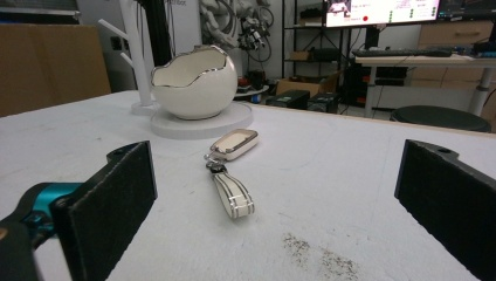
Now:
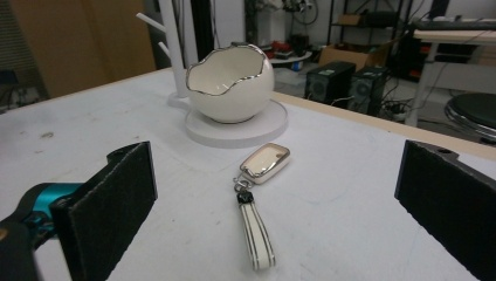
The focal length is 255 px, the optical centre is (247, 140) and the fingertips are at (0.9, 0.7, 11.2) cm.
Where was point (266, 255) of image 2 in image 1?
[244, 202]
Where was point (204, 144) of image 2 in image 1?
[172, 138]
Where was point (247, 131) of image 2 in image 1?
[214, 123]
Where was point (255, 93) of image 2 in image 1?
[219, 86]
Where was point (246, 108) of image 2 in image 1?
[211, 102]
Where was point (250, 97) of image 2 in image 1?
[215, 91]
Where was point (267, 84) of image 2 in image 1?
[230, 80]
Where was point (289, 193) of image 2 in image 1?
[261, 165]
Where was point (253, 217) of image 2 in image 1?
[228, 179]
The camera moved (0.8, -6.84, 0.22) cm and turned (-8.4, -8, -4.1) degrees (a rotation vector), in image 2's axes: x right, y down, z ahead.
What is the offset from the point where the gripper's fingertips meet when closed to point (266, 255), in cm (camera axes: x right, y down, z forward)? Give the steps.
In image 1: (244, 202)
Lens distortion: small
Corrected for the turn = (244, 202) rotated by (8.4, 8, 4.1) degrees = (276, 165)
Disparity in y = 165 - 255 = -90 px
Pixels from centre = 165 - 140 = 25 px
Depth = (focal length * move down - pixels from centre * move ahead) / disparity = (255 * (-6.84) - 25 * 0.22) / (-90) = (-1744.2 - 5.5) / (-90) = -1749.7 / (-90) = 19.4 cm
Right of the camera = (x - centre x) * depth / focal length = (266 - 247) * 19.4 / 255 = 1.4 cm
Down from the camera = (y - centre y) * depth / focal length = (255 - 140) * 19.4 / 255 = 8.7 cm
Offset = (right, down, depth) - fingertips = (1.4, 8.7, 19.4) - (0.9, 0.7, 11.2) = (0.5, 8.0, 8.2) cm
Would closing now pinch that exact spot? no
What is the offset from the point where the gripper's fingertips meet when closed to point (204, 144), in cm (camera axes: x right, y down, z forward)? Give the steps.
In image 1: (172, 138)
Lens distortion: small
Corrected for the turn = (172, 138) rotated by (8.4, 8, 4.1) degrees = (210, 97)
Disparity in y = 97 - 144 = -47 px
Pixels from centre = 97 - 140 = -43 px
Depth = (focal length * move down - pixels from centre * move ahead) / disparity = (255 * (-6.84) - (-43) * 0.22) / (-47) = (-1744.2 - (-9.46)) / (-47) = -1734.74 / (-47) = 36.9 cm
Right of the camera = (x - centre x) * depth / focal length = (204 - 247) * 36.9 / 255 = -6.2 cm
Down from the camera = (y - centre y) * depth / focal length = (144 - 140) * 36.9 / 255 = 0.6 cm
Offset = (right, down, depth) - fingertips = (-6.2, 0.6, 36.9) - (0.9, 0.7, 11.2) = (-7.1, -0.1, 25.7) cm
Would closing now pinch that exact spot? no
